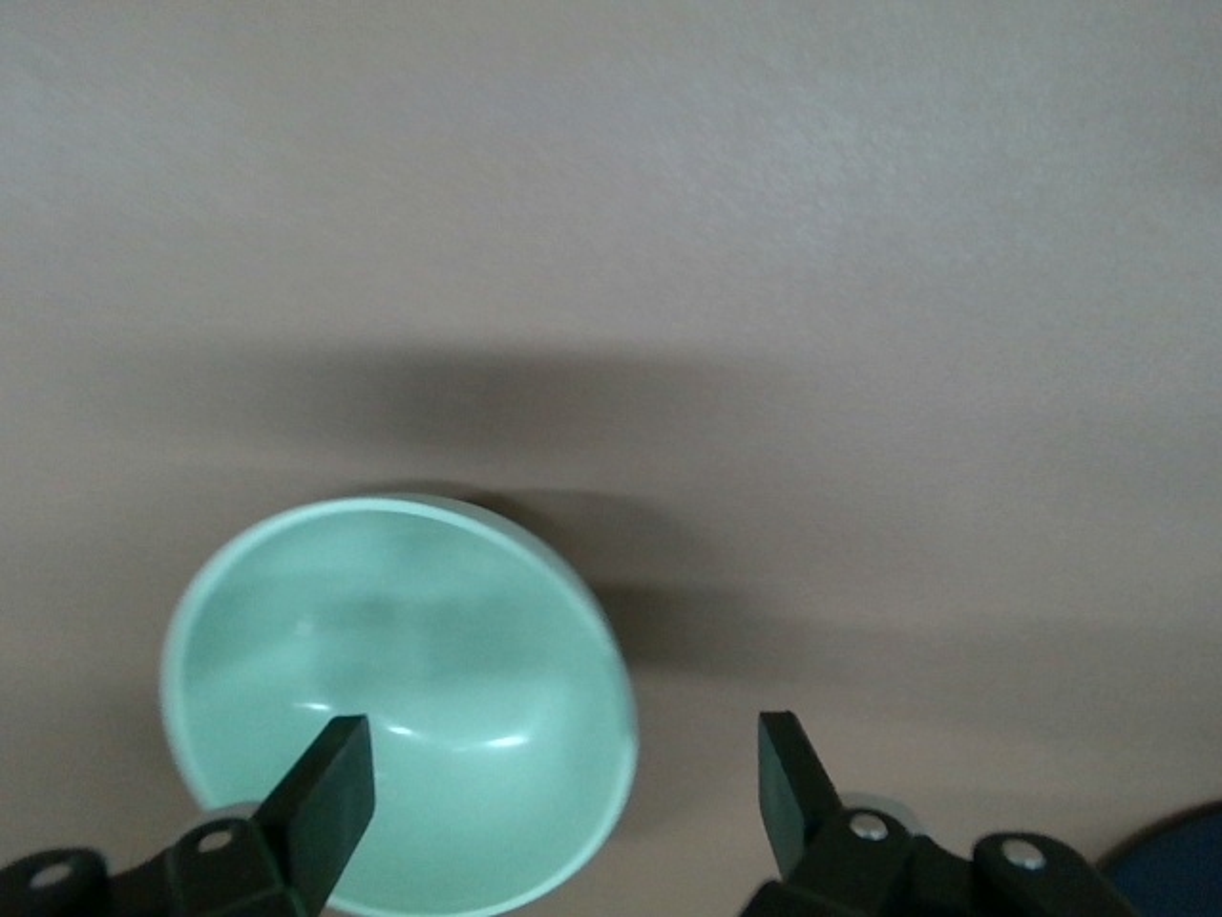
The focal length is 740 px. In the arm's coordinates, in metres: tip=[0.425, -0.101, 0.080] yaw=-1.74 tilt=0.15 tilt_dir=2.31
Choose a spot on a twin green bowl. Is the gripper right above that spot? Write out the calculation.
Twin green bowl: at (422, 616)
Going straight down, the gripper lands at: (603, 582)
Error right in the image ≈ -0.061 m
Error up in the image ≈ -0.011 m
Image right, in the arm's axes = (cos(yaw), sin(yaw)) = (cos(-1.74), sin(-1.74)) = (-0.168, -0.986)
Image up, in the arm's axes = (-sin(yaw), cos(yaw)) = (0.986, -0.168)
Move = error right × image right + error up × image up = -0.061 × (-0.168, -0.986) + (-0.011) × (0.986, -0.168) = (-0.001, 0.062) m
Goal = tip + move = (0.425, -0.101) + (-0.001, 0.062) = (0.424, -0.039) m
Distance to move = √((-0.001)² + 0.062²) = 0.062 m
Lined up (within 0.02 m)? 0.062 ≥ 0.02, so no
